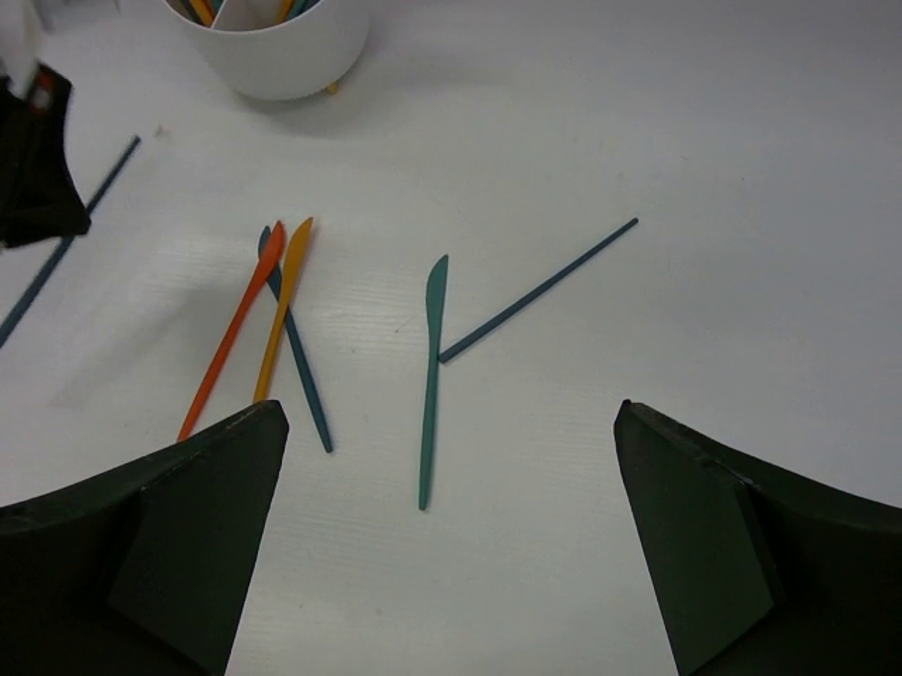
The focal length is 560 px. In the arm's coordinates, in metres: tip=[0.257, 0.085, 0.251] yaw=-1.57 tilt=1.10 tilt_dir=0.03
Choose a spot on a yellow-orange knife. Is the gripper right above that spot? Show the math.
Yellow-orange knife: at (299, 240)
Going straight down, the gripper lands at: (468, 451)
Gap right in the picture ≈ -0.131 m
Gap up in the picture ≈ 0.162 m
Picture right, in the arm's axes = (cos(yaw), sin(yaw)) = (cos(-1.57), sin(-1.57)) = (0.001, -1.000)
Picture up, in the arm's axes = (-sin(yaw), cos(yaw)) = (1.000, 0.001)
Move = gap right × picture right + gap up × picture up = -0.131 × (0.001, -1.000) + 0.162 × (1.000, 0.001) = (0.162, 0.131) m
New position = tip + move = (0.257, 0.085) + (0.162, 0.131) = (0.419, 0.216) m
Distance to move = √(0.162² + 0.131²) = 0.208 m
Lined up (within 0.02 m)? 0.208 ≥ 0.02, so no
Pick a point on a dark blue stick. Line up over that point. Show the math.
Dark blue stick: at (546, 285)
Going straight down, the gripper lands at: (468, 451)
Gap right in the picture ≈ 0.059 m
Gap up in the picture ≈ 0.123 m
Picture right, in the arm's axes = (cos(yaw), sin(yaw)) = (cos(-1.57), sin(-1.57)) = (0.001, -1.000)
Picture up, in the arm's axes = (-sin(yaw), cos(yaw)) = (1.000, 0.001)
Move = gap right × picture right + gap up × picture up = 0.059 × (0.001, -1.000) + 0.123 × (1.000, 0.001) = (0.123, -0.059) m
New position = tip + move = (0.257, 0.085) + (0.123, -0.059) = (0.380, 0.026) m
Distance to move = √(0.123² + (-0.059)²) = 0.136 m
Already lined up (within 0.02 m)? 0.136 ≥ 0.02, so no
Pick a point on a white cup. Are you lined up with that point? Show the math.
White cup: at (271, 62)
Going straight down, the gripper lands at: (468, 451)
Gap right in the picture ≈ -0.141 m
Gap up in the picture ≈ 0.278 m
Picture right, in the arm's axes = (cos(yaw), sin(yaw)) = (cos(-1.57), sin(-1.57)) = (0.001, -1.000)
Picture up, in the arm's axes = (-sin(yaw), cos(yaw)) = (1.000, 0.001)
Move = gap right × picture right + gap up × picture up = -0.141 × (0.001, -1.000) + 0.278 × (1.000, 0.001) = (0.278, 0.141) m
New position = tip + move = (0.257, 0.085) + (0.278, 0.141) = (0.535, 0.226) m
Distance to move = √(0.278² + 0.141²) = 0.312 m
Lined up (within 0.02 m)? 0.312 ≥ 0.02, so no
